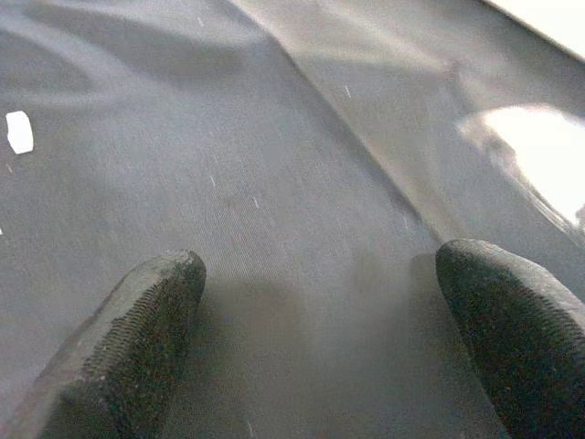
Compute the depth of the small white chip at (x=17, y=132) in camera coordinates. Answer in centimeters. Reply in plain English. Measured from the camera, the small white chip at (x=17, y=132) is 14.7 cm away.
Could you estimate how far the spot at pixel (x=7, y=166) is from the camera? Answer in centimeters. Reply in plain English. Measured from the camera, the spot at pixel (x=7, y=166) is 13.6 cm away.
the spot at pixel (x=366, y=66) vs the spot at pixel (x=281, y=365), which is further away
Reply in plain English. Seen from the camera, of the spot at pixel (x=366, y=66) and the spot at pixel (x=281, y=365) the further one is the spot at pixel (x=366, y=66).
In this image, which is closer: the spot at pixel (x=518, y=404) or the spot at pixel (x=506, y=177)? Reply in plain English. Looking at the spot at pixel (x=518, y=404) and the spot at pixel (x=506, y=177), the camera sits closer to the spot at pixel (x=518, y=404).
